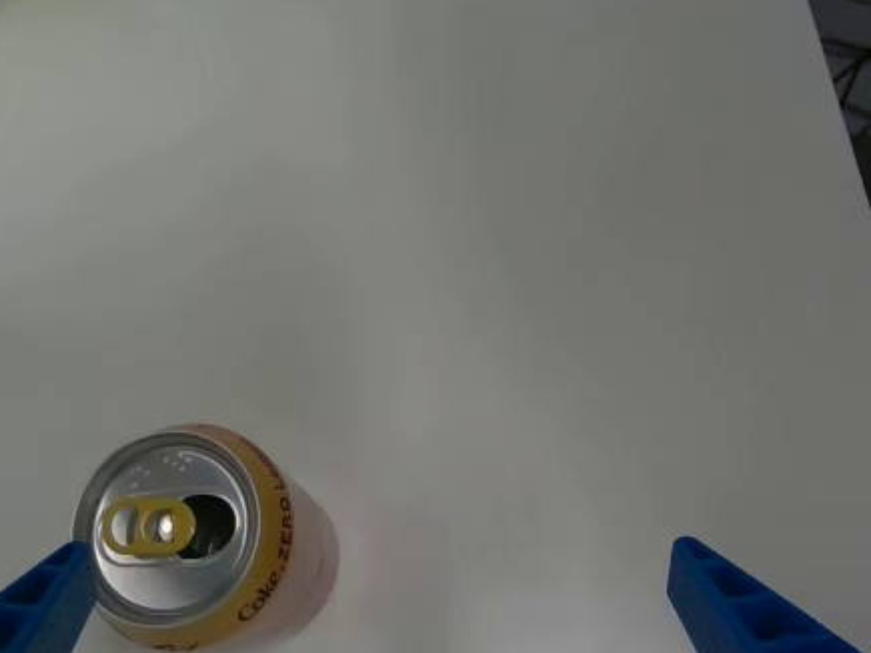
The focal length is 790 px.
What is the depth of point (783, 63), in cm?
40.3
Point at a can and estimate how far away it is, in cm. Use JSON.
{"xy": [185, 537], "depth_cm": 21.8}
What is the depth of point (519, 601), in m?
0.32
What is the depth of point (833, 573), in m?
0.32
